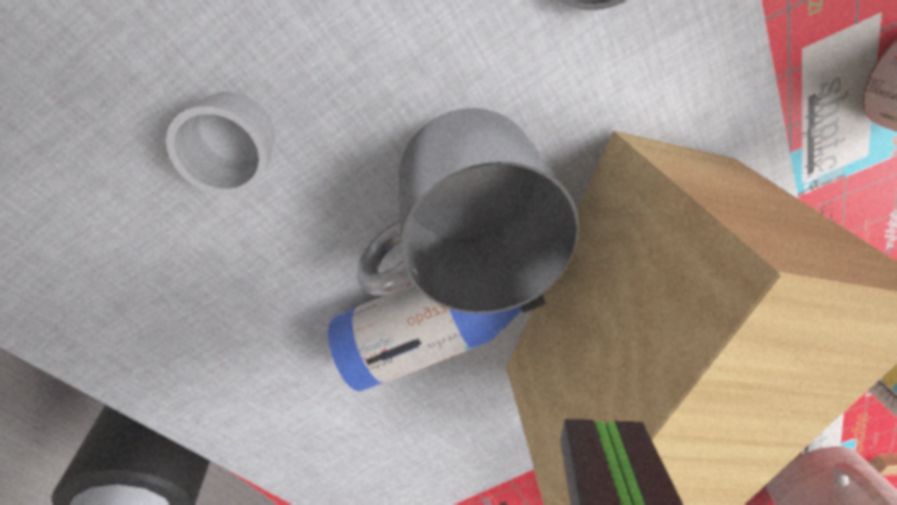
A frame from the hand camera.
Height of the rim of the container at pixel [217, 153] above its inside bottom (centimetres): 2.5
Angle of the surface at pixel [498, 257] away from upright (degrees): 0
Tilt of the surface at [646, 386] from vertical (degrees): 0
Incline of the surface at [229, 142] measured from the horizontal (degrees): 0
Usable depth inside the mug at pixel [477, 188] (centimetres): 5.7
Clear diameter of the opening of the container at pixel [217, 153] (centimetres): 3.2
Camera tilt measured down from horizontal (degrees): 55
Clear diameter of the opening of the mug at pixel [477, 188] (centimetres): 6.9
